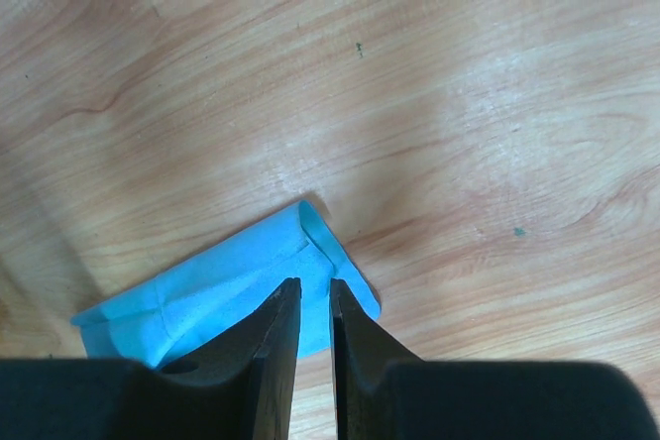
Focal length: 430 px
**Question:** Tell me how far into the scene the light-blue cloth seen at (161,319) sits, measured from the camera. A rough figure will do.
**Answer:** 19 centimeters

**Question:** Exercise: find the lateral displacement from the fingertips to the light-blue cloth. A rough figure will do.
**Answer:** left by 7 centimeters

